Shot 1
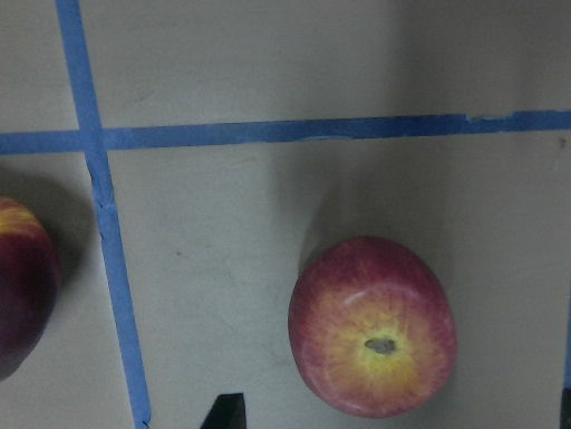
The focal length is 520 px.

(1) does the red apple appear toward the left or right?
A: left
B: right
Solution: B
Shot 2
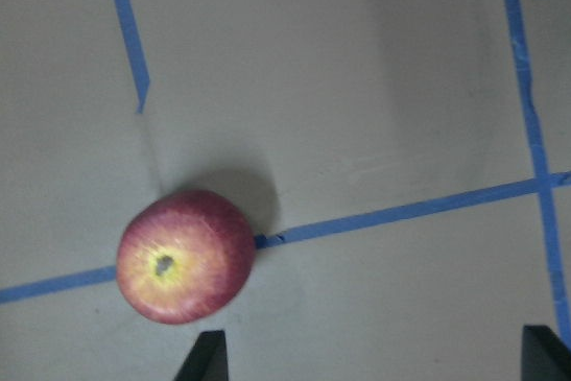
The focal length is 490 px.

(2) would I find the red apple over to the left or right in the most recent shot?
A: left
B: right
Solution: A
